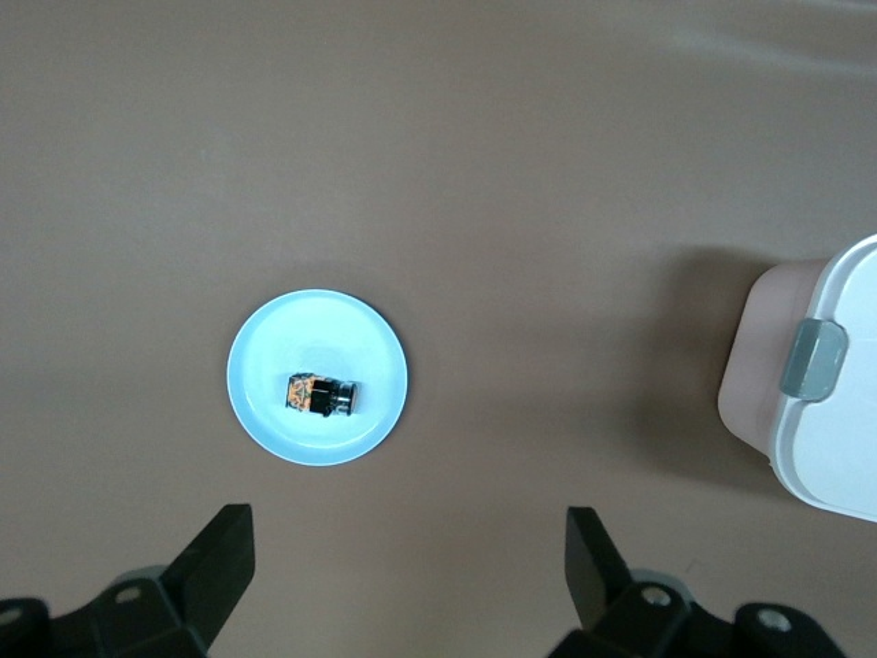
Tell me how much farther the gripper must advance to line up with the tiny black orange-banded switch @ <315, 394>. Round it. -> 37 centimetres.
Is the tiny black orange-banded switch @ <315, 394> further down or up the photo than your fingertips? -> Up.
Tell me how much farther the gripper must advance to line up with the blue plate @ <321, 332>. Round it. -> 40 centimetres.
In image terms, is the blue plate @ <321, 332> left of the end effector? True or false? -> True.
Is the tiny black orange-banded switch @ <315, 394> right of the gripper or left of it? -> Left.
